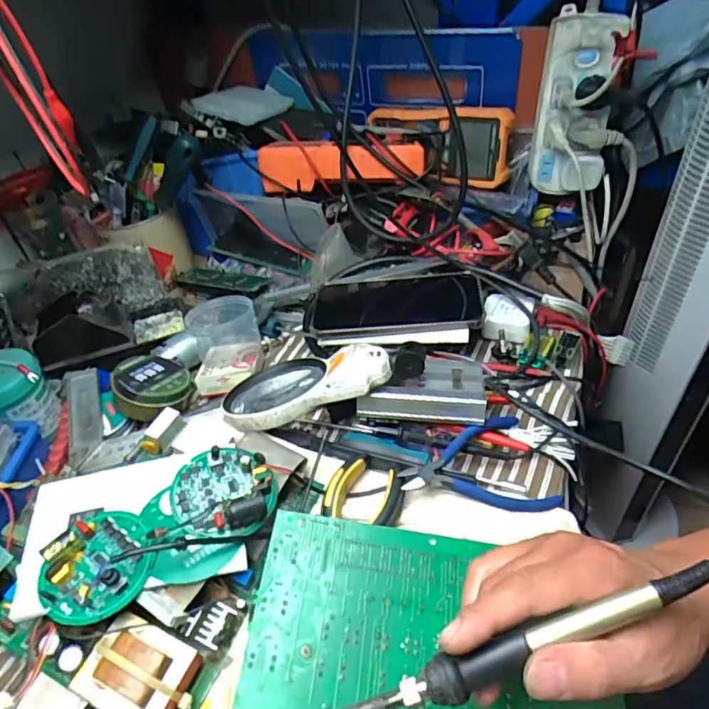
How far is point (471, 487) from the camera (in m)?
0.395
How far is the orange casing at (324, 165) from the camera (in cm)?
59.2
